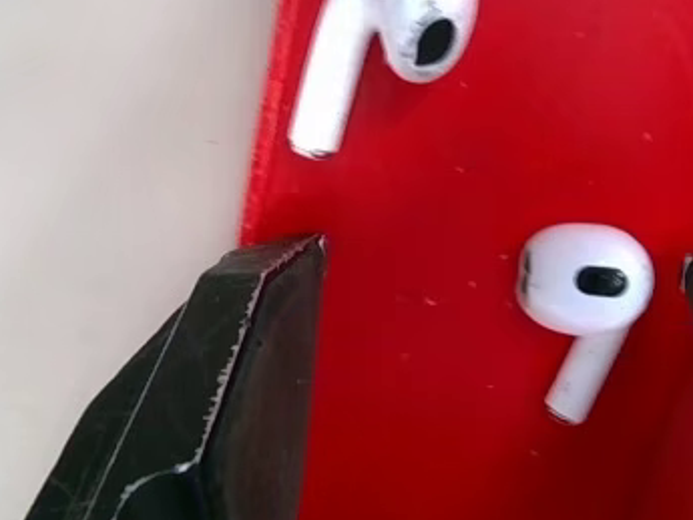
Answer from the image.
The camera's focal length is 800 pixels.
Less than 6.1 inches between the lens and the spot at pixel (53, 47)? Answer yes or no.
yes
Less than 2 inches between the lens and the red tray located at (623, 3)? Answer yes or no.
no
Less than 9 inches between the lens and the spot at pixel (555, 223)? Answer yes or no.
yes
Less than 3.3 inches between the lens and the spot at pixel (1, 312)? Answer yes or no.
no
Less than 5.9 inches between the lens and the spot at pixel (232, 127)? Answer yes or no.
yes
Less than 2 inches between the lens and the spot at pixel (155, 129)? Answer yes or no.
no
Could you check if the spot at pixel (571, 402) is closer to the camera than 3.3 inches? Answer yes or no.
no
